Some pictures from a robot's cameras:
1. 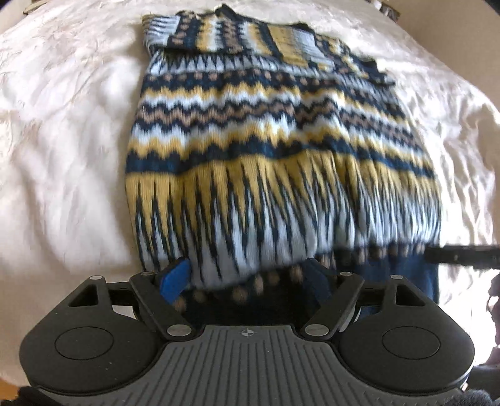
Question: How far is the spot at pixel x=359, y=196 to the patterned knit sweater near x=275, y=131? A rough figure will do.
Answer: approximately 10 centimetres

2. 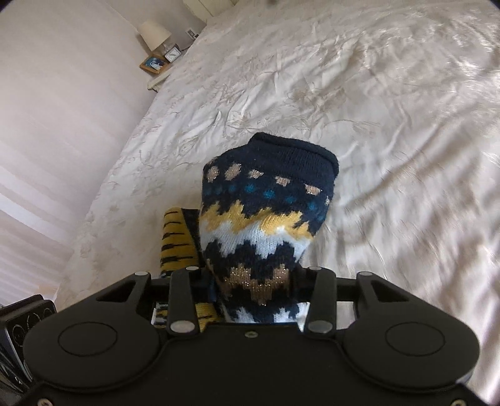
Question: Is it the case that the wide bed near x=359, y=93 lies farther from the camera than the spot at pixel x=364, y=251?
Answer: yes

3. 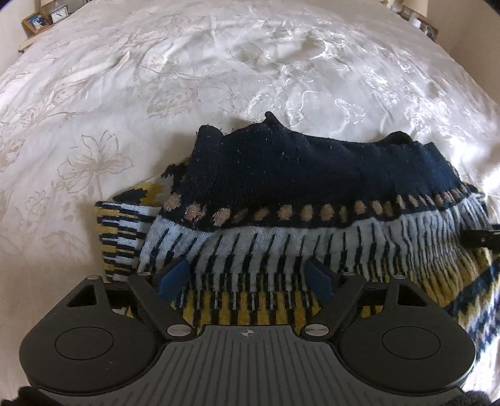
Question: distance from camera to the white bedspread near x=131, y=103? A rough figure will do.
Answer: approximately 20 centimetres

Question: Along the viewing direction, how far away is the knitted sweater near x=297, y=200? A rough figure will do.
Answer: approximately 16 centimetres

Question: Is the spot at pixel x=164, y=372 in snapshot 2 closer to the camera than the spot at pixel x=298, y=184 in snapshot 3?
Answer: yes

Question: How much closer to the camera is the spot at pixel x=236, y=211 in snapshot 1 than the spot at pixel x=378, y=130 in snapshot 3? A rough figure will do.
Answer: 8 centimetres

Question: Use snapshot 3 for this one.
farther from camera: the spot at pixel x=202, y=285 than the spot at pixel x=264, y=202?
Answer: no

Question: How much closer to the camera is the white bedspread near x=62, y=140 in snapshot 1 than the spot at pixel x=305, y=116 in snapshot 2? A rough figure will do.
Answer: 20 centimetres

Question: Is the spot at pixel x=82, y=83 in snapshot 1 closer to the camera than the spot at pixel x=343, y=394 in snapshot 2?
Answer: no

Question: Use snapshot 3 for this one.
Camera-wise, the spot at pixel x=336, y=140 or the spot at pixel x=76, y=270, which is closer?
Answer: the spot at pixel x=76, y=270

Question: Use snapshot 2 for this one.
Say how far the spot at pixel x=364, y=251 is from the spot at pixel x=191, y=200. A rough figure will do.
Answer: approximately 30 centimetres

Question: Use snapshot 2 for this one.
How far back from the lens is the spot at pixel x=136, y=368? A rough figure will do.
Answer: approximately 4 centimetres

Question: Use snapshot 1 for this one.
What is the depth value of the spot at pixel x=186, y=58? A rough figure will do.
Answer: approximately 24 centimetres

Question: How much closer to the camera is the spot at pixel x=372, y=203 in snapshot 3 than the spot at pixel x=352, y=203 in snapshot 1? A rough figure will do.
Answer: 3 centimetres

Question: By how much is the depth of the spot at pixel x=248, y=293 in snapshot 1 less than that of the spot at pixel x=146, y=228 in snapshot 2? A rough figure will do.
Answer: 28 centimetres

